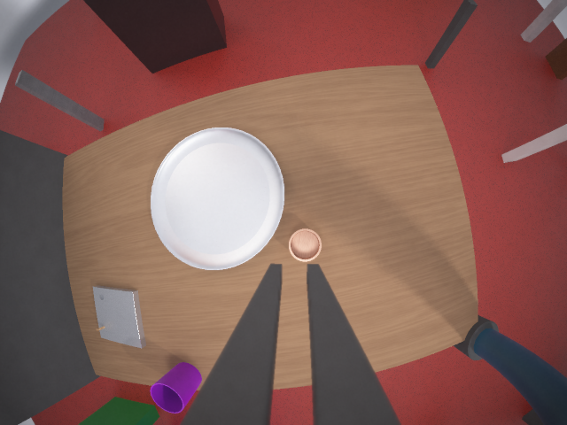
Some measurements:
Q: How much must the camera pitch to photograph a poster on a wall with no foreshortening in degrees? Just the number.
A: 83
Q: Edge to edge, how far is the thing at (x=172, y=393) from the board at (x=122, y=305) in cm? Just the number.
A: 8
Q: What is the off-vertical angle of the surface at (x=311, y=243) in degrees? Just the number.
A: 89
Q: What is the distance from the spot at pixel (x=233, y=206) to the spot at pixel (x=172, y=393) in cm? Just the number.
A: 39
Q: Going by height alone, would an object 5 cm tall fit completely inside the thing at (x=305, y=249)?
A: No
